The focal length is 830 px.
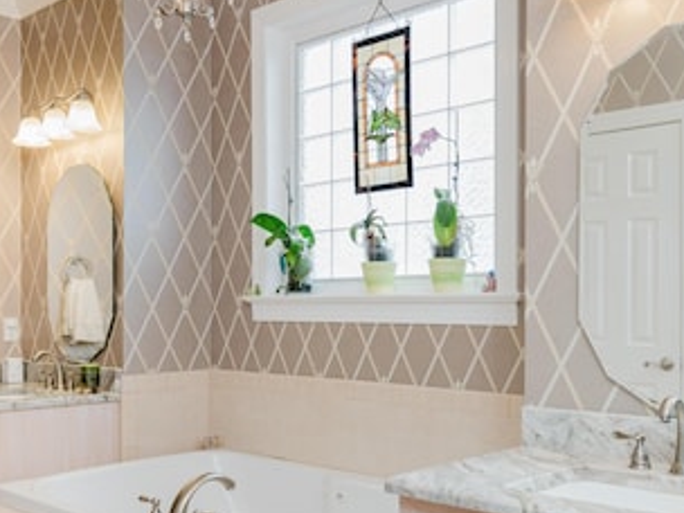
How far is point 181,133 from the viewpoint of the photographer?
12.6 feet

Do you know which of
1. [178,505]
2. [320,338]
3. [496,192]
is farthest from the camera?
[320,338]

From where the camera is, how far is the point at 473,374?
2.83 metres

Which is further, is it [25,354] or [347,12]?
[25,354]

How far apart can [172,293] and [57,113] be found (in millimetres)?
964

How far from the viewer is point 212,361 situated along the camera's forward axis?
3.83 m

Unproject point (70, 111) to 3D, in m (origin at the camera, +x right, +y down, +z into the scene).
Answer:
(-1.19, -0.63, 3.75)

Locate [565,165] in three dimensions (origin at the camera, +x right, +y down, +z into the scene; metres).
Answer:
(0.60, -0.24, 2.27)

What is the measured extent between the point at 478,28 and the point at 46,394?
7.62 feet

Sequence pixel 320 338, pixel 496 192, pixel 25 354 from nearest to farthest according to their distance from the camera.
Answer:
pixel 496 192
pixel 320 338
pixel 25 354

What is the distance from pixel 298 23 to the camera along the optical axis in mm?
3592

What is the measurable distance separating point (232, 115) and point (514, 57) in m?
1.47

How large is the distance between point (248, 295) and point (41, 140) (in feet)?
4.09

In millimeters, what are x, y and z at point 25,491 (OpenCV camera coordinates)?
(-1120, 835, 2923)

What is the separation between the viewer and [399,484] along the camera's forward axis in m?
1.80

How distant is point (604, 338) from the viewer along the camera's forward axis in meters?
2.14

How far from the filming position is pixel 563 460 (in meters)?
2.08

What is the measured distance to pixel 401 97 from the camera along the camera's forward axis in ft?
10.6

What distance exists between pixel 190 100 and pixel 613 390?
249 cm

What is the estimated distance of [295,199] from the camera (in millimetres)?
3623

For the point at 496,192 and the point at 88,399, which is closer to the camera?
the point at 496,192

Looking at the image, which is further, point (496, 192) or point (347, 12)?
point (347, 12)

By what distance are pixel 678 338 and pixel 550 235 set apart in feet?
1.47
